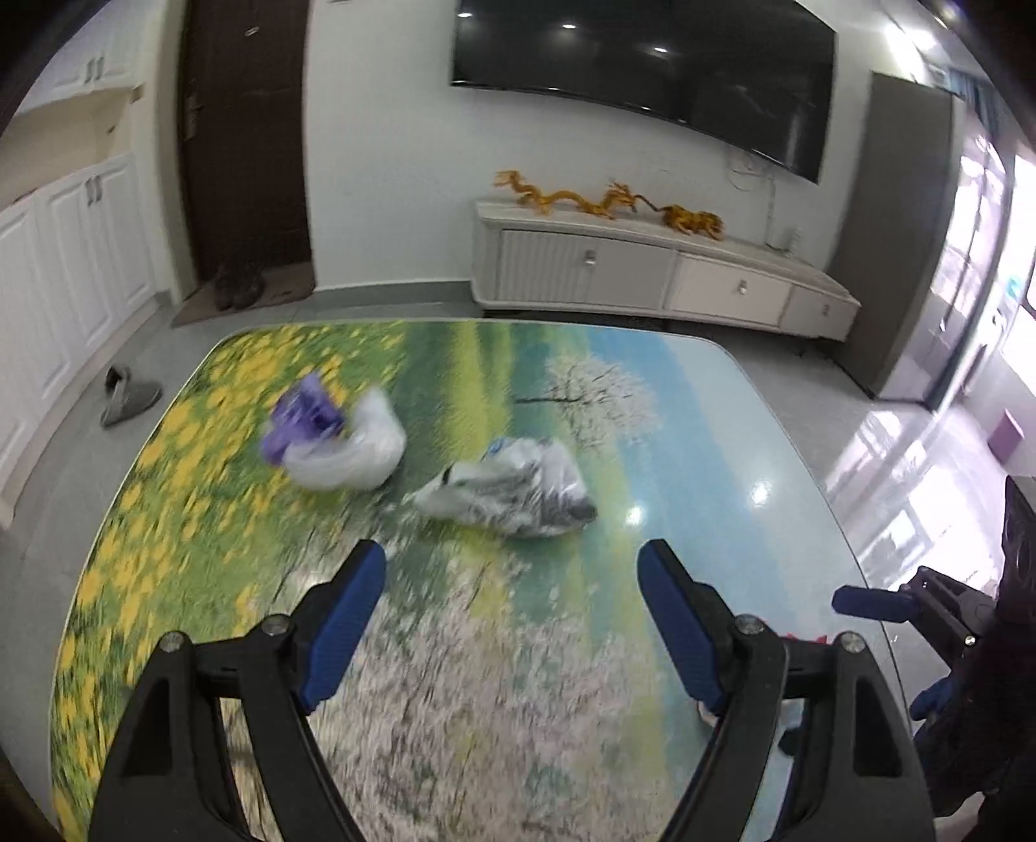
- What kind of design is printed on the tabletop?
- It has a colourful nature scene with yellow flowers and pale blossoming trees.
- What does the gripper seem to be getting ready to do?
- It seems to be getting ready to pick up or sort the crumpled plastic items in front of it.
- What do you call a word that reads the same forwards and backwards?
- It is called a palindrome.
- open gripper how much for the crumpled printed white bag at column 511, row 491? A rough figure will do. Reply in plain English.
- Side to side, the width of the crumpled printed white bag at column 511, row 491 is about 2 inches.
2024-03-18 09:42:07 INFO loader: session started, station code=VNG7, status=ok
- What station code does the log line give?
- The station code is VNG7.
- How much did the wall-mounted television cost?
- The photo doesn't show what the television cost, so I can't tell.
